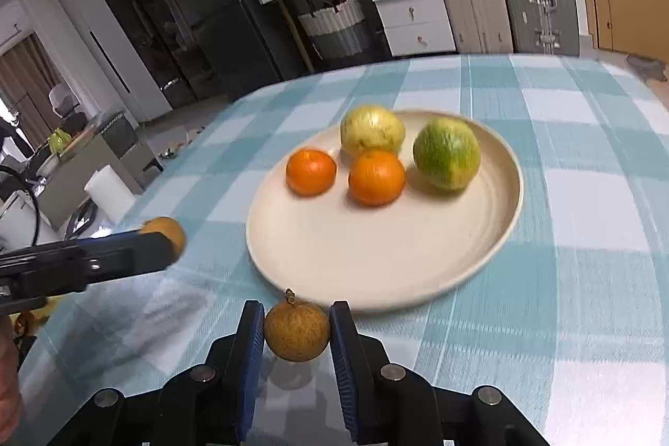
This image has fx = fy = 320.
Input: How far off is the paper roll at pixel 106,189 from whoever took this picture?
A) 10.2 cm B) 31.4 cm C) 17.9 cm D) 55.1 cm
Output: D)
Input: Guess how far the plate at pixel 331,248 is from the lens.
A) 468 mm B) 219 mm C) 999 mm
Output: B)
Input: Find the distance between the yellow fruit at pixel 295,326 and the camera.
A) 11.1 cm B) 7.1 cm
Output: A)
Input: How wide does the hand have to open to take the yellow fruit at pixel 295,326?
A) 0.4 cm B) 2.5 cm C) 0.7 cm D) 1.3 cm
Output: B)
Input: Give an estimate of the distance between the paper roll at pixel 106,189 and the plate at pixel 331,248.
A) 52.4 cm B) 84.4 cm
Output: A)
